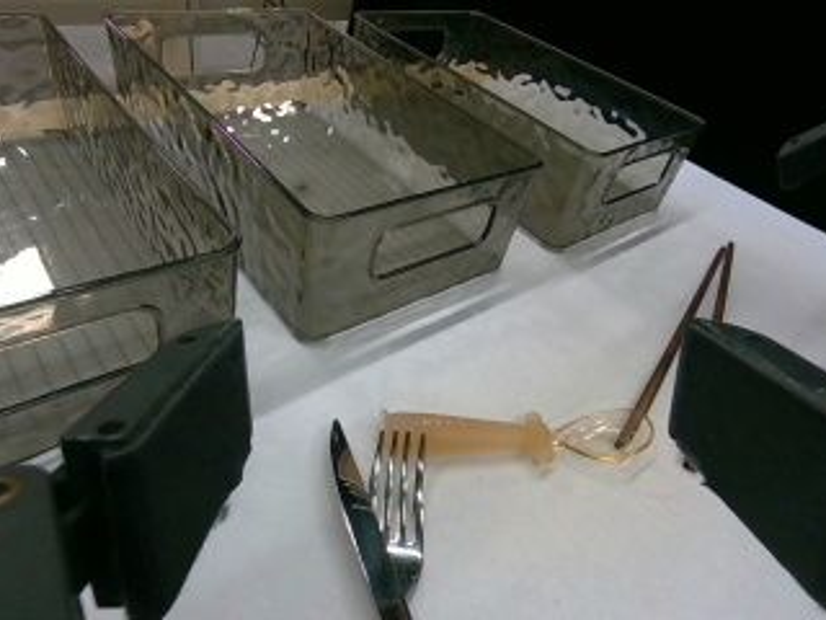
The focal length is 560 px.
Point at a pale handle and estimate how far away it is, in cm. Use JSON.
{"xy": [458, 435], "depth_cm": 25.5}
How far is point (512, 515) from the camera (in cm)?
23.4
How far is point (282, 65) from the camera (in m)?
0.460
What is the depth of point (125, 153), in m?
0.286
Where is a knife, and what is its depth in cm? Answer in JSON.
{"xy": [388, 598], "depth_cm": 19.2}
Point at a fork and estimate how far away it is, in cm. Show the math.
Pixel: (396, 481)
Opposite edges: (397, 432), (397, 577)
Span in pixels = 577 - 432 = 145 px
Physical span ≈ 6.0 cm
Depth = focal length * physical span / span in pixels = 560 * 6.0 / 145 = 23.2 cm
